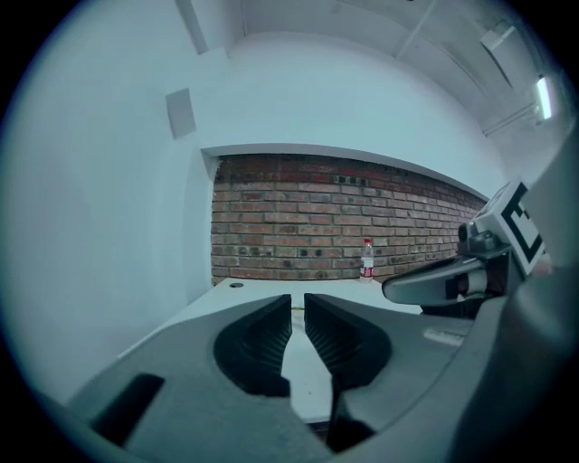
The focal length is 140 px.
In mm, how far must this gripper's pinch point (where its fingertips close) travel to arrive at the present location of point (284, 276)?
608

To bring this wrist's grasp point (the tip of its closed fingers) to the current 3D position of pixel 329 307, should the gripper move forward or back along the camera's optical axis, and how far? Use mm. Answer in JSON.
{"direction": "back", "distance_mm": 28}

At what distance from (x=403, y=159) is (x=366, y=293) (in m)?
0.750

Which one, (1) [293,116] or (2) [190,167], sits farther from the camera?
(1) [293,116]

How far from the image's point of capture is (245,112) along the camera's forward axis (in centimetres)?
55.3

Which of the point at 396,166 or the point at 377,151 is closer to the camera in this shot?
the point at 377,151

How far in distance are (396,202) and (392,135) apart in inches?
16.13

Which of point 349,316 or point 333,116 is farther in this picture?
point 333,116

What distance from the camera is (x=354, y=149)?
587 millimetres

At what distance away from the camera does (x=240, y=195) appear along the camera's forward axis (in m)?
0.699

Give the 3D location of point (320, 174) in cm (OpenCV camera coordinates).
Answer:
(16.2, -31.6, 72.1)

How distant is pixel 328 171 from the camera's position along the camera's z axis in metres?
0.723

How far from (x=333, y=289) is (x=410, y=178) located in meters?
0.921

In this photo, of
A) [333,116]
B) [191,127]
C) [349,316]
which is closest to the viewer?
[349,316]

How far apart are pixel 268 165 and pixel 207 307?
72.0 cm

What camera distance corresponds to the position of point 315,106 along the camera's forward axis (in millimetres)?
565

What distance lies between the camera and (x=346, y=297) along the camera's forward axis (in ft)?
1.618

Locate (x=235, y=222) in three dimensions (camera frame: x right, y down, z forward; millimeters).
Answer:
(-296, -46, 692)

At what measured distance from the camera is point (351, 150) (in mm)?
598

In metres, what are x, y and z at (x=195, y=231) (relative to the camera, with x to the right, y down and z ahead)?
(-0.461, 0.002, 0.580)

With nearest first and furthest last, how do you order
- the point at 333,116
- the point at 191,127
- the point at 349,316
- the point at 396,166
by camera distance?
the point at 349,316 < the point at 191,127 < the point at 333,116 < the point at 396,166

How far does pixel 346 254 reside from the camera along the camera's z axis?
706mm

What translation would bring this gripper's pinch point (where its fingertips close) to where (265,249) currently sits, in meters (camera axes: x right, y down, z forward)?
(-0.142, 0.042, 0.581)

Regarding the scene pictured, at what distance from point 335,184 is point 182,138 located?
0.844m

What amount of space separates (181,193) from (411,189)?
133.4 cm

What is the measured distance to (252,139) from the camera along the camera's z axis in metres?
0.563

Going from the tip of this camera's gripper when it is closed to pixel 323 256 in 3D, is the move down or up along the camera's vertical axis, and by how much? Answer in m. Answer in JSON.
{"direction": "down", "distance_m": 0.083}
